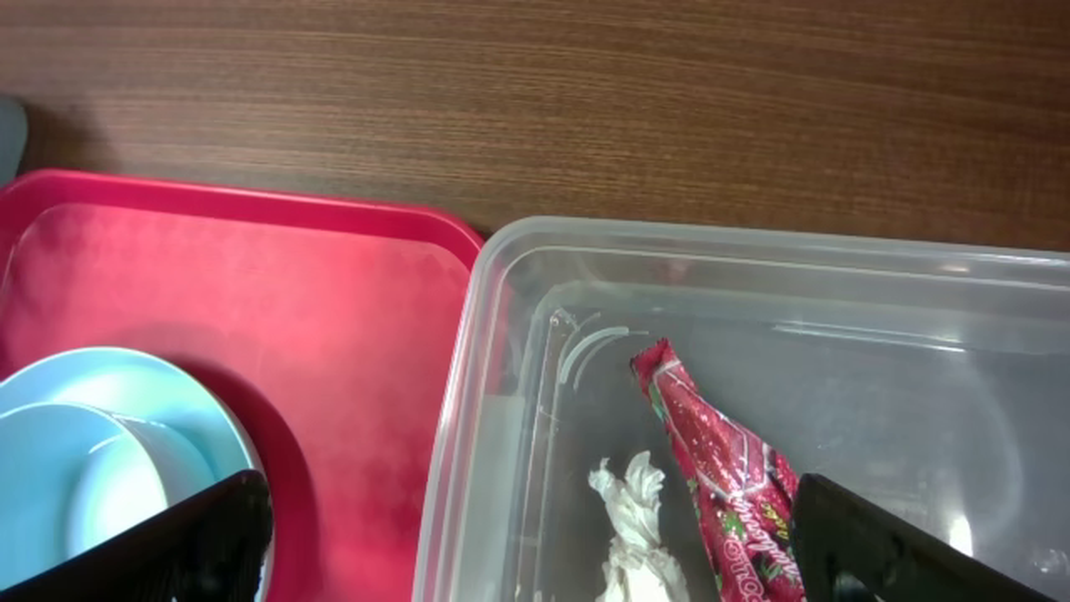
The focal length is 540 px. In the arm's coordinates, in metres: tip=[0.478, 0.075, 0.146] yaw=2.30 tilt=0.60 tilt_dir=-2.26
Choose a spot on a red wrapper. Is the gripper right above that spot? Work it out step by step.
Red wrapper: at (741, 477)
Spot straight below the gripper: (565, 433)
Offset right in the picture ≈ 0.070 m
Offset up in the picture ≈ -0.014 m
Picture right, in the arm's axes = (cos(yaw), sin(yaw)) = (cos(2.30), sin(2.30)) = (-0.666, 0.746)
Picture up, in the arm's axes = (-sin(yaw), cos(yaw)) = (-0.746, -0.666)
Move = offset right × picture right + offset up × picture up = 0.070 × (-0.666, 0.746) + (-0.014) × (-0.746, -0.666) = (-0.036, 0.062) m
New position = tip + move = (0.478, 0.075) + (-0.036, 0.062) = (0.442, 0.137) m
Length of the move = √((-0.036)² + 0.062²) = 0.072 m
Lined up (within 0.02 m)? 0.072 ≥ 0.02, so no
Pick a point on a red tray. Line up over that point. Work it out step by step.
Red tray: at (288, 291)
Spot straight below the gripper: (565, 433)
Offset right in the picture ≈ -0.139 m
Offset up in the picture ≈ 0.067 m
Picture right, in the arm's axes = (cos(yaw), sin(yaw)) = (cos(2.30), sin(2.30)) = (-0.666, 0.746)
Picture up, in the arm's axes = (-sin(yaw), cos(yaw)) = (-0.746, -0.666)
Move = offset right × picture right + offset up × picture up = -0.139 × (-0.666, 0.746) + 0.067 × (-0.746, -0.666) = (0.043, -0.148) m
New position = tip + move = (0.478, 0.075) + (0.043, -0.148) = (0.521, -0.073) m
Length of the move = √(0.043² + (-0.148)²) = 0.154 m
Lined up already (within 0.02 m)? 0.154 ≥ 0.02, so no
